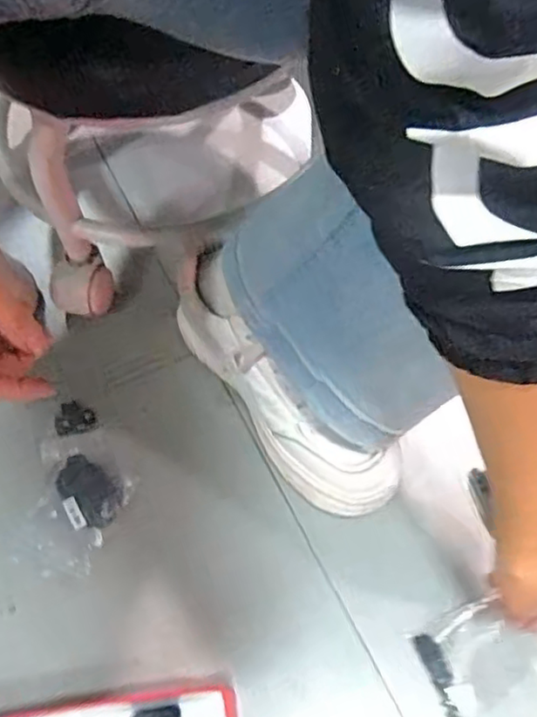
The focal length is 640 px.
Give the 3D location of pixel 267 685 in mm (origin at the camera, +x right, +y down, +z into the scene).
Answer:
(-1, 228, 443)

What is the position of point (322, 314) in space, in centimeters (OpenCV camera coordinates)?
(3.3, -2.7, 39.9)

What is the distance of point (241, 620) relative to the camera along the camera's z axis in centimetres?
46.6

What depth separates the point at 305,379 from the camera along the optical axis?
425mm

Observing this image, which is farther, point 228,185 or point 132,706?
point 228,185

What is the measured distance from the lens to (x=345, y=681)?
0.443 m

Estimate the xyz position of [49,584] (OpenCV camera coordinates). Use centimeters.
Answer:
(-16.4, 16.9, 48.0)

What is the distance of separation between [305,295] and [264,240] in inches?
1.77

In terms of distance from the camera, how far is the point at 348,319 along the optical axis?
390 mm

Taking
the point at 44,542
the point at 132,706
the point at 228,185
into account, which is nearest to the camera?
the point at 132,706

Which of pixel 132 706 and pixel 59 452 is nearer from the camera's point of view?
pixel 132 706

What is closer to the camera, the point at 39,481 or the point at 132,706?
the point at 132,706

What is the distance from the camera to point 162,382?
22.06 inches

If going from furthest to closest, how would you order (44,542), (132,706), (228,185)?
(228,185)
(44,542)
(132,706)

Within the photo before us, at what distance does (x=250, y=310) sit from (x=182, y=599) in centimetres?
22.0

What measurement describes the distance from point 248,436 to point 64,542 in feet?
0.542

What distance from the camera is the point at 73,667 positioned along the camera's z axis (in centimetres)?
44.9

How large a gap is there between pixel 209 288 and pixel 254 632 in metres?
0.253

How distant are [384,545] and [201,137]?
18.27 inches

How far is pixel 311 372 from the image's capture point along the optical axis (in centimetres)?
42.1

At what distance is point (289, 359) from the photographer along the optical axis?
428mm

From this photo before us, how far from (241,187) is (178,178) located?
2.71 inches

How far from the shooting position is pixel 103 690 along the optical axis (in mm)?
439
